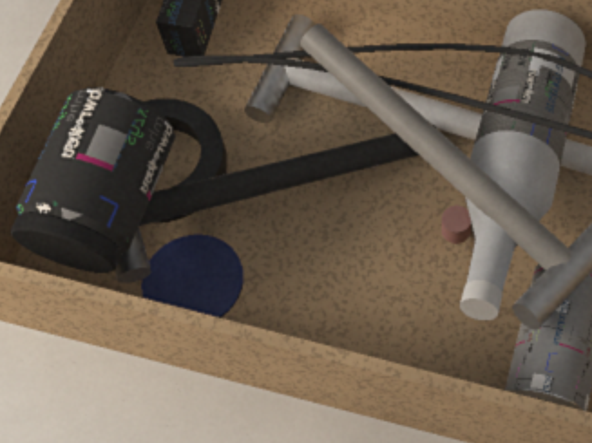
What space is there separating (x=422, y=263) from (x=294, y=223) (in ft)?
0.393

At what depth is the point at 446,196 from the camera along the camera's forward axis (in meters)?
0.983

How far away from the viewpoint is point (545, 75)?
92.7 cm

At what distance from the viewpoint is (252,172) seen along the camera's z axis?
37.66 inches

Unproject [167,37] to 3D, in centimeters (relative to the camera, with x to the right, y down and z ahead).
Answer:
(-11.9, -17.3, 105.5)

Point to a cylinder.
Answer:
(457, 225)

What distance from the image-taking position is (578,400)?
2.724 ft

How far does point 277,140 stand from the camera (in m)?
1.028

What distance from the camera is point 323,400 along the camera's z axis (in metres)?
0.903

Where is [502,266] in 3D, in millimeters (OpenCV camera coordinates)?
(159, 36, 848)

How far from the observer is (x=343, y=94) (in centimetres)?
102.1

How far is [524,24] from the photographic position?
3.186ft

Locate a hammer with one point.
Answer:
[257, 187]

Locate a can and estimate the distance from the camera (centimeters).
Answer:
[563,346], 84.0 centimeters
